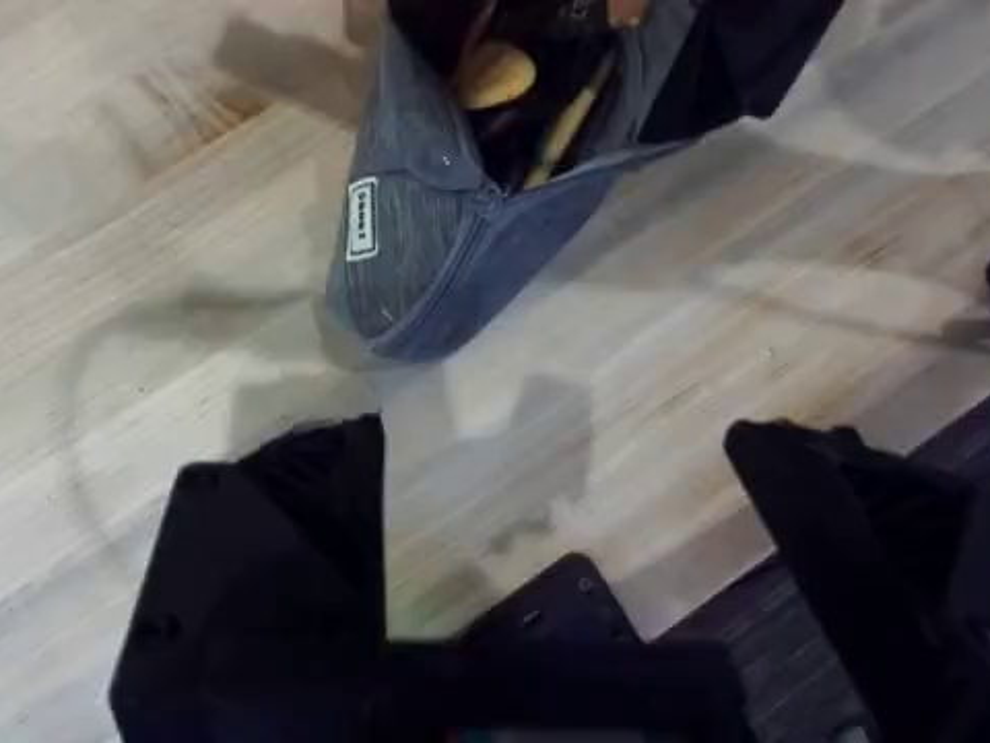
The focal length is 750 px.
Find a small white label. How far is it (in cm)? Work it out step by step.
Pixel: (361, 192)
Endpoints: (361, 180), (361, 259)
Apparent size = 259 - 180 = 79 px
Actual size ≈ 3.7 cm
Distance = focal length × actual size / apparent size = 750 × 3.7 / 79 = 35.1 cm
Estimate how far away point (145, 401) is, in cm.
37.9
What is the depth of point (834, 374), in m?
0.437
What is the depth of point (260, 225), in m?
0.384
